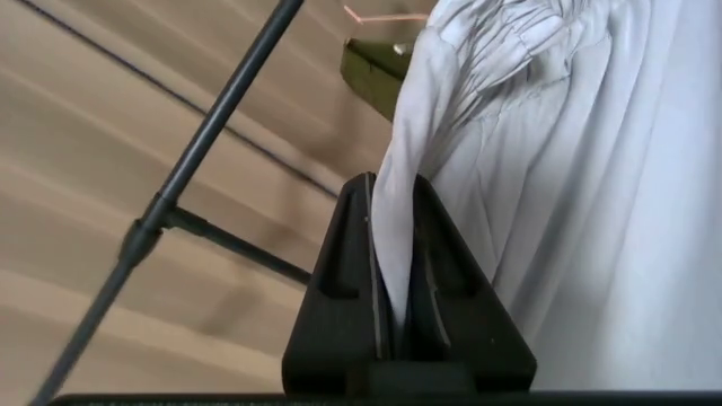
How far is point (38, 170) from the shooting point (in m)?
0.553

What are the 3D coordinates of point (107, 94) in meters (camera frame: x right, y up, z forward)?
(-0.398, 0.172, 0.582)

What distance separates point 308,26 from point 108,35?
31.6cm

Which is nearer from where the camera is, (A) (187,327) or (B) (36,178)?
(B) (36,178)

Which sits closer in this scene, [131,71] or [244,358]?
[131,71]

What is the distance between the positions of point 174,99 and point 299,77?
22.2 cm

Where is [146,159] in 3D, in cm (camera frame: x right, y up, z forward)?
(-37.2, 7.5, 64.5)

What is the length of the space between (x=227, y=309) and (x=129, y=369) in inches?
8.67

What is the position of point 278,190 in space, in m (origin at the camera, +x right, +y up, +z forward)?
(-0.156, 0.024, 0.727)

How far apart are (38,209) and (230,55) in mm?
404

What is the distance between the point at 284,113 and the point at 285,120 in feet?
0.042

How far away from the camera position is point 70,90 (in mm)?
567

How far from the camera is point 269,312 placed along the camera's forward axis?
0.838 m

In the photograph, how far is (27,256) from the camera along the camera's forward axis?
587 millimetres

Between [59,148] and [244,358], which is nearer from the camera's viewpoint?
[59,148]

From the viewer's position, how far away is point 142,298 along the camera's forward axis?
68.5 cm

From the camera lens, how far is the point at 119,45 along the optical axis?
1.827 feet

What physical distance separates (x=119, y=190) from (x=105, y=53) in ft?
0.707

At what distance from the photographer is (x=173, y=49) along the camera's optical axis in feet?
1.970

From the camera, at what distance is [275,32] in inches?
16.28

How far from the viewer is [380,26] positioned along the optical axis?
725 mm
